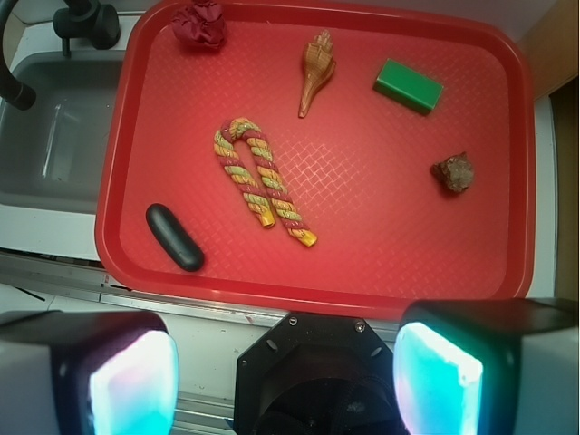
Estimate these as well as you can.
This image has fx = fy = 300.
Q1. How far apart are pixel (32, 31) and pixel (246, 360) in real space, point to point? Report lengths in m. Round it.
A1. My estimate is 0.44 m.

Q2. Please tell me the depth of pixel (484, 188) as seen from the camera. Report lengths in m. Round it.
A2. I'd say 0.28 m.

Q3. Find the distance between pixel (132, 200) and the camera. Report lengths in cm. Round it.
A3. I'd estimate 29 cm.

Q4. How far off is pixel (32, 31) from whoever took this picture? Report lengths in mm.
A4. About 316 mm.

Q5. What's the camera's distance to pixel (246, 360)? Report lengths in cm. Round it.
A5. 26 cm, roughly.

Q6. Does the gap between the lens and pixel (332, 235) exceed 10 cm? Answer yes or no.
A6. Yes.

